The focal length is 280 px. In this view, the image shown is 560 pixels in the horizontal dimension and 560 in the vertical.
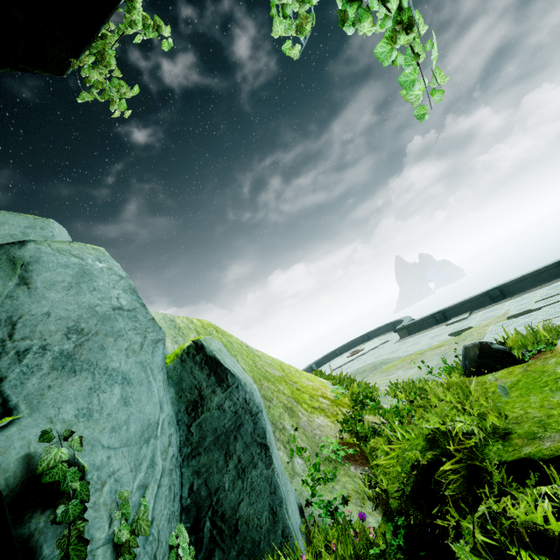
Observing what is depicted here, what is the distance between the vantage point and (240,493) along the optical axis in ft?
10.4

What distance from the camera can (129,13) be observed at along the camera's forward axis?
10.4 feet

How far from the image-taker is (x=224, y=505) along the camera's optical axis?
10.1 feet

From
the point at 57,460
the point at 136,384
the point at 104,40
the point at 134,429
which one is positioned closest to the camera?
the point at 57,460

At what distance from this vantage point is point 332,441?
4.87 metres

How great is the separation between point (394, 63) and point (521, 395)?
3.82m

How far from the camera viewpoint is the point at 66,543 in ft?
6.30

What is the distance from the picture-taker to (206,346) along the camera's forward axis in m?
3.96

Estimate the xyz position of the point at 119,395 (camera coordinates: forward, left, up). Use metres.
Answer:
(2.78, 1.59, -1.15)

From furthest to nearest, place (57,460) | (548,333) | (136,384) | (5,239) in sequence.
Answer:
(548,333) → (5,239) → (136,384) → (57,460)

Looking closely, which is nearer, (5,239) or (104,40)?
(104,40)

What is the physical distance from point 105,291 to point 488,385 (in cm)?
498

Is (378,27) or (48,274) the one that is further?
(48,274)

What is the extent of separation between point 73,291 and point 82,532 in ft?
6.91

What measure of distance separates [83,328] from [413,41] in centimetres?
380

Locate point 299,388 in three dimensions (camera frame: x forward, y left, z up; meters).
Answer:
(6.33, -0.44, -2.46)

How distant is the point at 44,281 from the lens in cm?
283

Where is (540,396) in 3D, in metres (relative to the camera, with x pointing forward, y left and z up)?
(3.04, -2.83, -1.27)

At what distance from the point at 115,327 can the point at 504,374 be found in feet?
17.0

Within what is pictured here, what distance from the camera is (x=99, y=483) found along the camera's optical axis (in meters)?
2.24

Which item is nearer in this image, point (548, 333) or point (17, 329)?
point (17, 329)

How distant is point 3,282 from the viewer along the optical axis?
2609 millimetres

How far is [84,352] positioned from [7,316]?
68 cm
